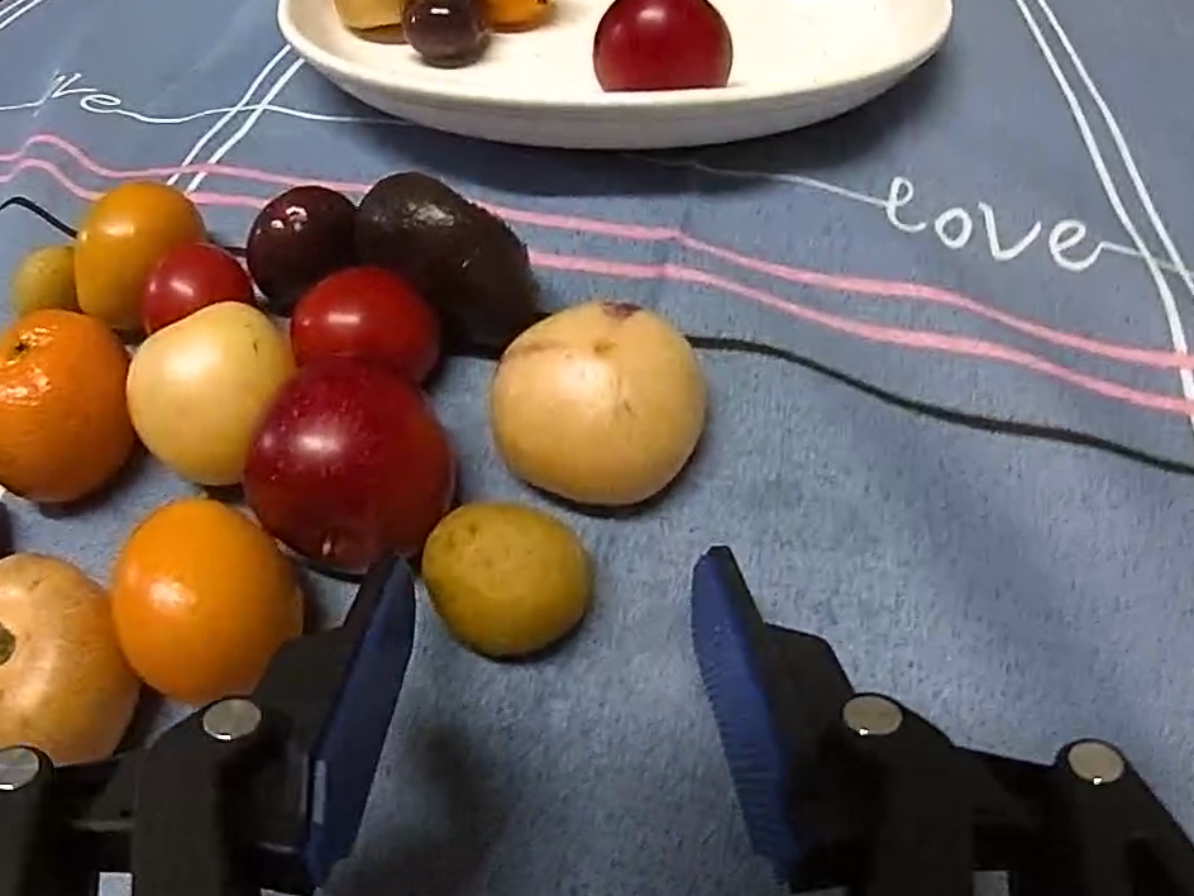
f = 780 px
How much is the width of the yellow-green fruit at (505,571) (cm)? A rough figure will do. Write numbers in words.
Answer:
Three centimetres
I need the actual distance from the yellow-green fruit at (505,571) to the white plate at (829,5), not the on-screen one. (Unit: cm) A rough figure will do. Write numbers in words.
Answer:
Twenty-six centimetres
